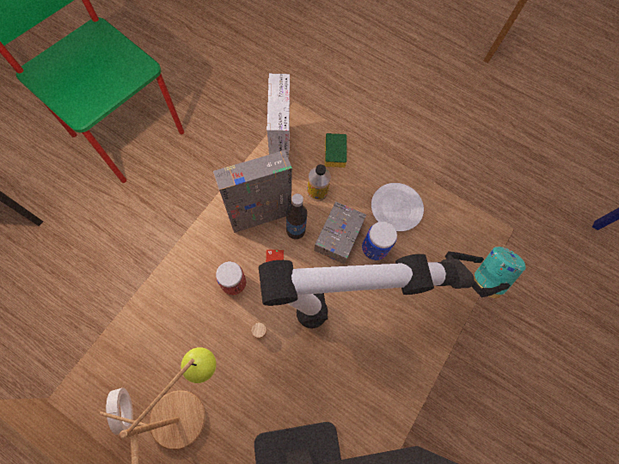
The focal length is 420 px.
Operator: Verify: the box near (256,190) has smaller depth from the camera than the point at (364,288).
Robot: Nope
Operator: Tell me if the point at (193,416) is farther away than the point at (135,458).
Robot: Yep
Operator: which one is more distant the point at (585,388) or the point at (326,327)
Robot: Looks like the point at (585,388).
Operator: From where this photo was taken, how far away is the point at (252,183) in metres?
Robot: It's about 1.051 metres away.
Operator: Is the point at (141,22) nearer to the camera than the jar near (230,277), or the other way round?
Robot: The jar near (230,277) is closer.
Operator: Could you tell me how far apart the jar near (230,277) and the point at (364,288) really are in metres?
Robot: Just about 0.431 metres.
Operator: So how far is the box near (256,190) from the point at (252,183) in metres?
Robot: It's about 0.045 metres.
